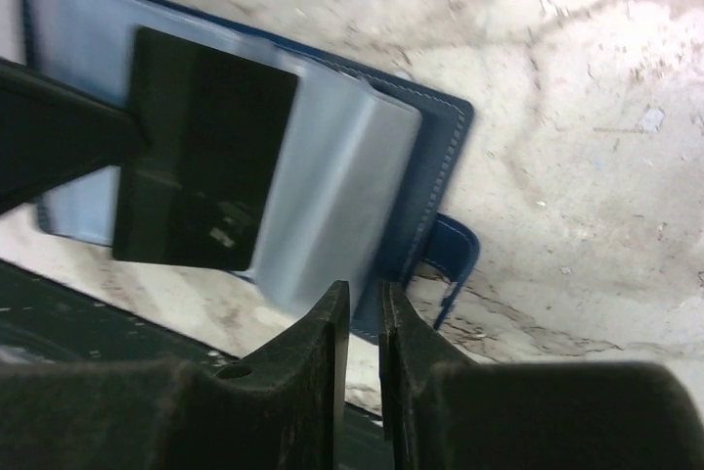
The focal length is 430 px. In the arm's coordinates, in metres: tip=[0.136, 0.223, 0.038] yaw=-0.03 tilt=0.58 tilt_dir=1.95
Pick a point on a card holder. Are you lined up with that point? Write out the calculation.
Card holder: at (422, 234)
Going straight down, the gripper lands at: (381, 263)
Error right in the picture ≈ 0.016 m
Error up in the picture ≈ 0.013 m
Picture right, in the arm's axes = (cos(yaw), sin(yaw)) = (cos(-0.03), sin(-0.03)) = (1.000, -0.030)
Picture up, in the arm's axes = (-sin(yaw), cos(yaw)) = (0.030, 1.000)
Move = error right × picture right + error up × picture up = 0.016 × (1.000, -0.030) + 0.013 × (0.030, 1.000) = (0.016, 0.013) m
Target = tip + move = (0.136, 0.223) + (0.016, 0.013) = (0.152, 0.236) m
Distance to move = √(0.016² + 0.013²) = 0.021 m
Lined up (within 0.02 m)? 0.021 ≥ 0.02, so no
